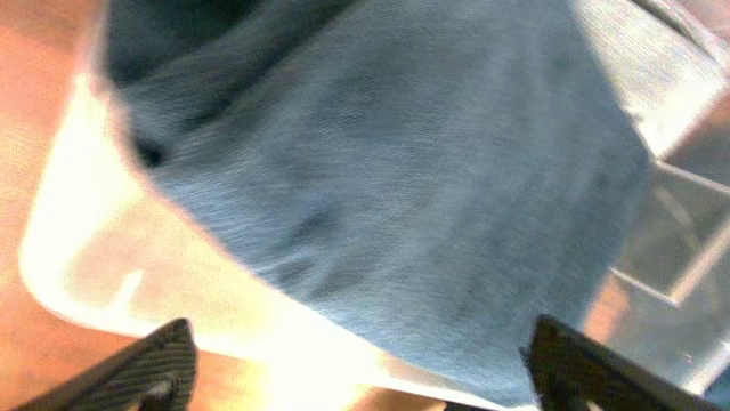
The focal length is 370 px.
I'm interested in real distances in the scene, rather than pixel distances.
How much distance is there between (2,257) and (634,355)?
2.048 feet

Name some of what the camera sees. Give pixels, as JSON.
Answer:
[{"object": "blue cloth", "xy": [376, 171]}]

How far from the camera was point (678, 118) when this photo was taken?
0.866ft

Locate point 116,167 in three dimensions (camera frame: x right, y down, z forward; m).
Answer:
(-0.168, -0.026, 0.246)

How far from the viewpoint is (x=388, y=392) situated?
37.7cm

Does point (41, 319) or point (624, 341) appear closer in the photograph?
point (41, 319)

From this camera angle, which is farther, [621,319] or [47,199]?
[621,319]

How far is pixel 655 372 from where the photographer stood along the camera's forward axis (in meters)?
0.464

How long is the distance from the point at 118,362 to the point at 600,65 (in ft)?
0.930

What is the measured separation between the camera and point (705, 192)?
0.983 ft

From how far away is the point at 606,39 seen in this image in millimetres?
229

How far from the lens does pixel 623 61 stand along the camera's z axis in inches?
9.30

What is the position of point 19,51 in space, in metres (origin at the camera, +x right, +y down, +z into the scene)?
(-0.201, -0.089, 0.212)

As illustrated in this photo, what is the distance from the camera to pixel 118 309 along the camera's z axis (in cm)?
28.3

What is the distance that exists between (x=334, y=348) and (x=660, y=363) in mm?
422

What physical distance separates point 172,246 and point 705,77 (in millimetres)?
397

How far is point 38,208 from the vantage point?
244 millimetres

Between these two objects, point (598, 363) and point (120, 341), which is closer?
point (598, 363)
